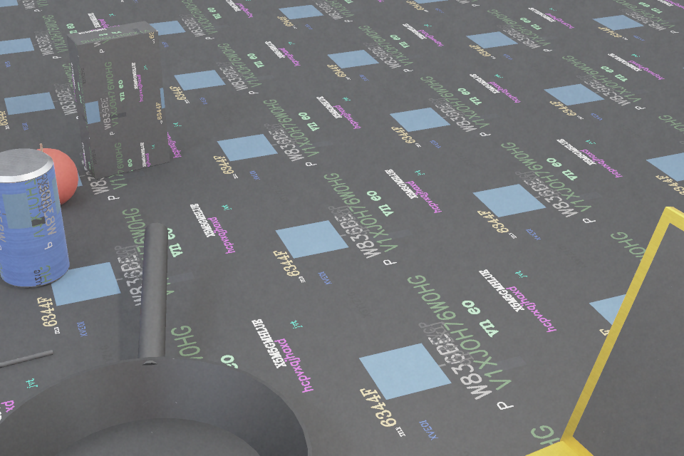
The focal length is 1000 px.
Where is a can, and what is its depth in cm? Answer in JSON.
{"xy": [30, 220], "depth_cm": 93.1}
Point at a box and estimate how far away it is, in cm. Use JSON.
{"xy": [119, 97], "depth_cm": 113.5}
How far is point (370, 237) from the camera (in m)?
1.056
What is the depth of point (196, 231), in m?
1.066
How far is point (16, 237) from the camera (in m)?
0.937
